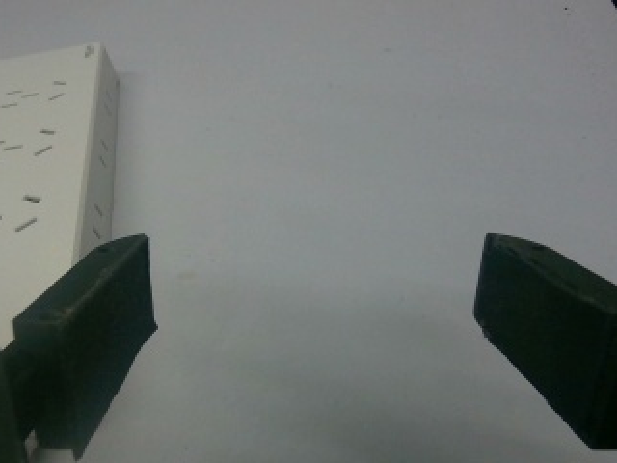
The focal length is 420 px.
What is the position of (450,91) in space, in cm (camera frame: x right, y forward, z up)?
(7.8, 23.8, 7.7)

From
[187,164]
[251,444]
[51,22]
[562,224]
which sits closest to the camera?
[251,444]

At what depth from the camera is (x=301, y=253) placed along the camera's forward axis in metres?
0.168

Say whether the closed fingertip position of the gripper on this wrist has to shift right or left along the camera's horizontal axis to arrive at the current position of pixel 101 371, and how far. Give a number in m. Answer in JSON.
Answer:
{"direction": "left", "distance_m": 0.035}

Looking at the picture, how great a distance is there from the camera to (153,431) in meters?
0.125

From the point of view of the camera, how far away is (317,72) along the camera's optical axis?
0.838 feet

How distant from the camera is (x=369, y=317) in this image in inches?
5.90

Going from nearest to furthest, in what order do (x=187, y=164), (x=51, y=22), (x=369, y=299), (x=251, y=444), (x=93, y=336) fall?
(x=93, y=336) < (x=251, y=444) < (x=369, y=299) < (x=187, y=164) < (x=51, y=22)

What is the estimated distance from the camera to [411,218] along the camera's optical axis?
7.05 inches

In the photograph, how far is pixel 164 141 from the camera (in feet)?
0.708

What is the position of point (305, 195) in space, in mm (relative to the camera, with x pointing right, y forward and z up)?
(-2, 188, 16)

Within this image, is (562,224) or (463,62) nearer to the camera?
(562,224)

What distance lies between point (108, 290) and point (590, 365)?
8.1cm

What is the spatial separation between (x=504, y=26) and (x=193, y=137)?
0.713 ft

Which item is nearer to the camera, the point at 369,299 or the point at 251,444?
the point at 251,444

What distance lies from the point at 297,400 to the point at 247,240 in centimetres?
6.8

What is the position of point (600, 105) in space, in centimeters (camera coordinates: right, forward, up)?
(14.9, 22.5, 6.5)

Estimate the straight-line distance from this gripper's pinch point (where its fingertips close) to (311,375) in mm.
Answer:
47

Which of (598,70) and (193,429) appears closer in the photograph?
(193,429)

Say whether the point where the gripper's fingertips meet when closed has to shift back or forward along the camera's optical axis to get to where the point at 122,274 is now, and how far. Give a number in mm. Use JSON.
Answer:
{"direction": "back", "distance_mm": 36}

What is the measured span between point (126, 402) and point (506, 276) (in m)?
0.117

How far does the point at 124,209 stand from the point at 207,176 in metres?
0.041

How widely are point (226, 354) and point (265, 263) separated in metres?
0.039

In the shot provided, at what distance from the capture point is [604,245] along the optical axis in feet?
0.551

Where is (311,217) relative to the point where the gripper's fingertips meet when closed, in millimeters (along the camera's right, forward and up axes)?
(1, 68, 13)

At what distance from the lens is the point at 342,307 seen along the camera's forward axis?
15.2cm

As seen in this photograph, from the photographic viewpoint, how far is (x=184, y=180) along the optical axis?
0.197 metres
